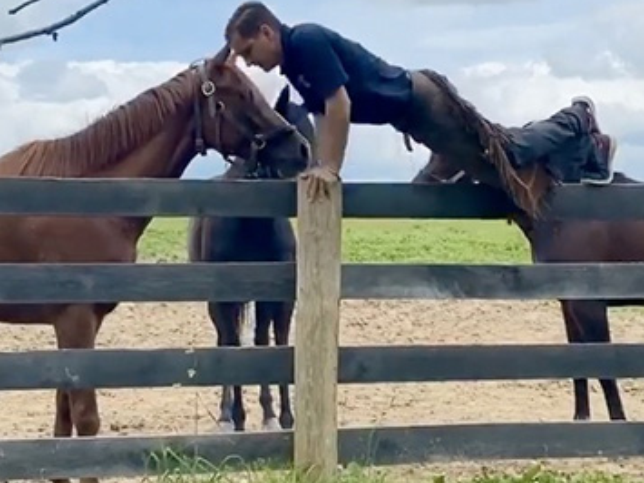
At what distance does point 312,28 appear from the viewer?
4993mm

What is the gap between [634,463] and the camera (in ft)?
22.8

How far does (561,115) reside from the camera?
5779 millimetres

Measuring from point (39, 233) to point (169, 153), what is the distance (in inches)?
31.7

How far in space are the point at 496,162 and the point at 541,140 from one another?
0.33 meters

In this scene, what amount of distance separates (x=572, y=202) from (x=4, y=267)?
2.63 m

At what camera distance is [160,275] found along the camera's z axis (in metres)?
4.97

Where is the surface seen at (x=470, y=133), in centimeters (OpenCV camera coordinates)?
(68, -50, 528)

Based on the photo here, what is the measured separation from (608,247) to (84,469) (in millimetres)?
4630

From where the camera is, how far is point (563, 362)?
533cm

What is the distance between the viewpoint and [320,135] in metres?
4.94

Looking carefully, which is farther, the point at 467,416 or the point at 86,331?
the point at 467,416

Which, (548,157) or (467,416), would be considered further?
(467,416)

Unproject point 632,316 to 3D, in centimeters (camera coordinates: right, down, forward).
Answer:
(362, 88, 1347)

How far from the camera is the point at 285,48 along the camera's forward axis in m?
5.05

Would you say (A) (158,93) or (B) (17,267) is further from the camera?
(A) (158,93)

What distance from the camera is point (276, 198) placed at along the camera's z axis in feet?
16.6

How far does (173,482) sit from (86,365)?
66 cm

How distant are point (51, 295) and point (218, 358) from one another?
30.6 inches

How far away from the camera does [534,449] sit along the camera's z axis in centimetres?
530

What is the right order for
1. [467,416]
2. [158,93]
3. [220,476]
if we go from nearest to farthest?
[220,476] < [158,93] < [467,416]

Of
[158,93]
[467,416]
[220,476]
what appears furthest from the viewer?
[467,416]

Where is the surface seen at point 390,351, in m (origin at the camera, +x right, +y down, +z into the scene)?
(0.31, 0.49, 5.09)
